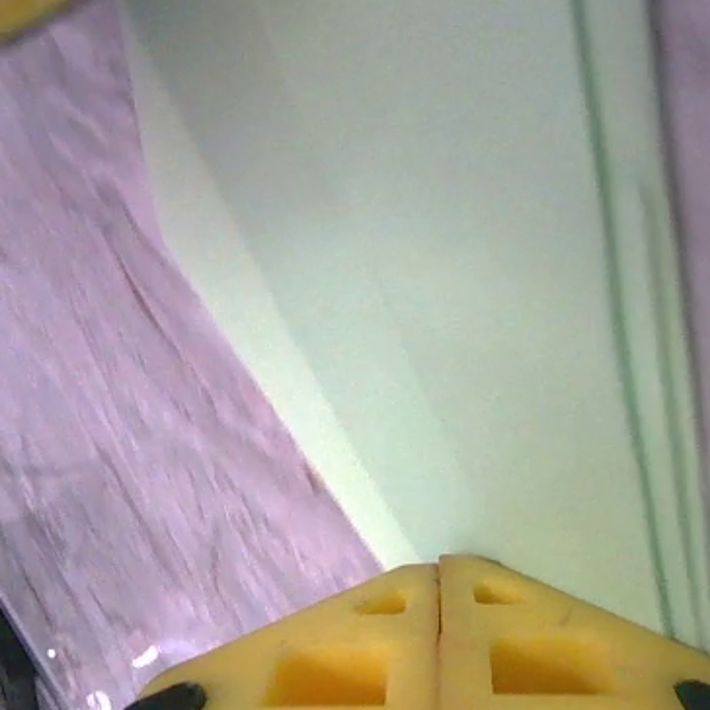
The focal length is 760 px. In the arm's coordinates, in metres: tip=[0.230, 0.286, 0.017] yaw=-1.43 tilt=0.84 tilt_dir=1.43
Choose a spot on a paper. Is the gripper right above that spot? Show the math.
Paper: at (451, 213)
Spot straight below the gripper: (459, 588)
Error right in the image ~ 0.001 m
Error up in the image ~ 0.047 m
Image right, in the arm's axes = (cos(yaw), sin(yaw)) = (cos(-1.43), sin(-1.43)) = (0.140, -0.990)
Image up, in the arm's axes = (-sin(yaw), cos(yaw)) = (0.990, 0.140)
Move = error right * image right + error up * image up = 0.001 * (0.140, -0.990) + 0.047 * (0.990, 0.140) = (0.047, 0.006) m
Target = tip + move = (0.230, 0.286) + (0.047, 0.006) = (0.277, 0.292) m
Length of the move = sqrt(0.047**2 + 0.006**2) = 0.047 m
Lined up (within 0.02 m)? 0.047 >= 0.02, so no
